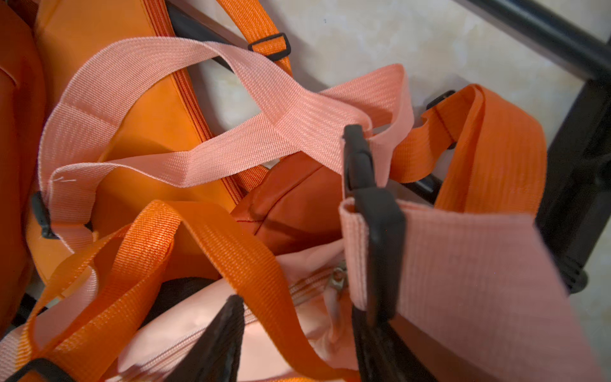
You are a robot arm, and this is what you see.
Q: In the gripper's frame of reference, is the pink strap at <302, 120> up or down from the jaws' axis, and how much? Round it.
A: up: 0.06m
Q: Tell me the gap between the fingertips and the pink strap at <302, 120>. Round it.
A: 0.11m
